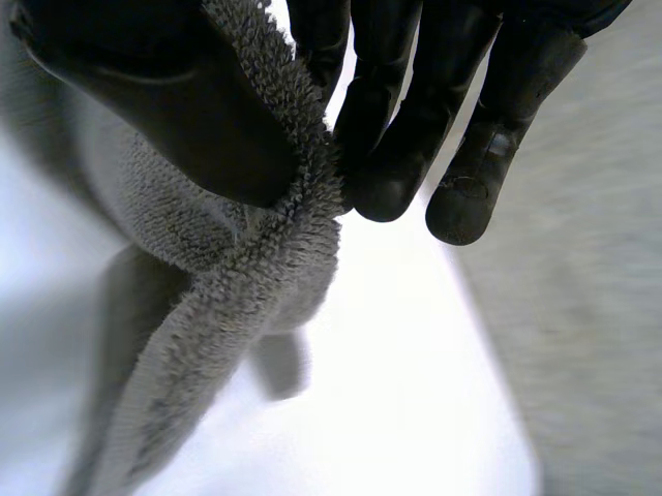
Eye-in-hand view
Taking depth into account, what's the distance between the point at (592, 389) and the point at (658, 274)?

That's roughly 20.1 cm.

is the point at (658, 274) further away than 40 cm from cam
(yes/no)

yes

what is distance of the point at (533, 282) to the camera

65.5 cm.

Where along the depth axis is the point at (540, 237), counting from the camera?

About 63.9 cm.

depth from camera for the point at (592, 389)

Close to 62.3 cm.

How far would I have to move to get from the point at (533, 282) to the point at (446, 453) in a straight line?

~30.4 cm

